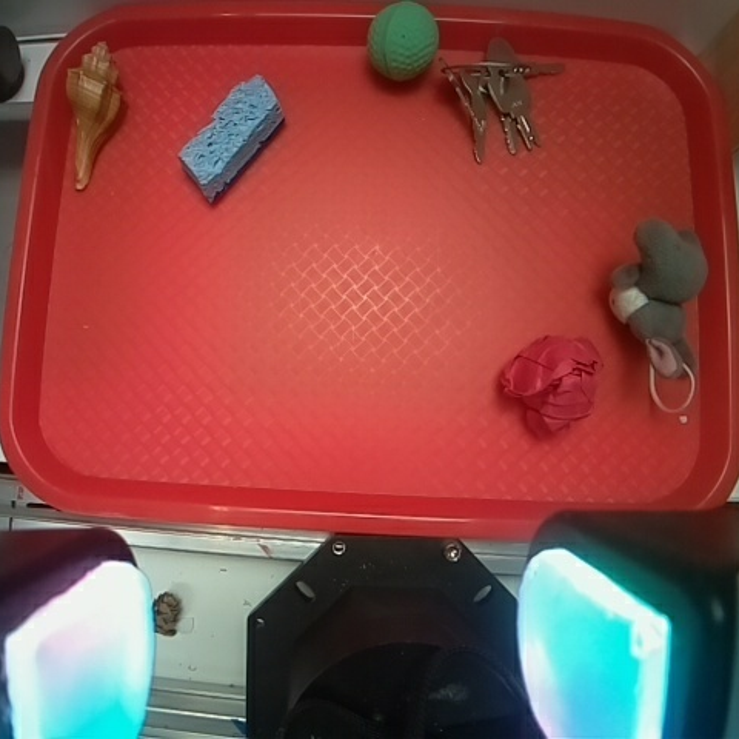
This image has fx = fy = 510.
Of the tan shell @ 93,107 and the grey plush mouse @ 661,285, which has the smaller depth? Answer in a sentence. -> Between the tan shell @ 93,107 and the grey plush mouse @ 661,285, the one closer to the camera is the grey plush mouse.
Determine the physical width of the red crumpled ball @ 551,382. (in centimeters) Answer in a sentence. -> The estimated width of the red crumpled ball @ 551,382 is 4.8 cm.
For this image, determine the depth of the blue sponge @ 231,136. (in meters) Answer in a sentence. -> The estimated depth of the blue sponge @ 231,136 from the camera is 0.279 m.
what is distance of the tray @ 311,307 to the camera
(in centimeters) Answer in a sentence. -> The tray @ 311,307 lies at roughly 28.9 cm from the camera.
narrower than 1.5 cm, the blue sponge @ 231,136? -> no
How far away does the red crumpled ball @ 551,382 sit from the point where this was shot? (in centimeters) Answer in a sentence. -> In camera coordinates, the red crumpled ball @ 551,382 has a depth of 25.5 cm.
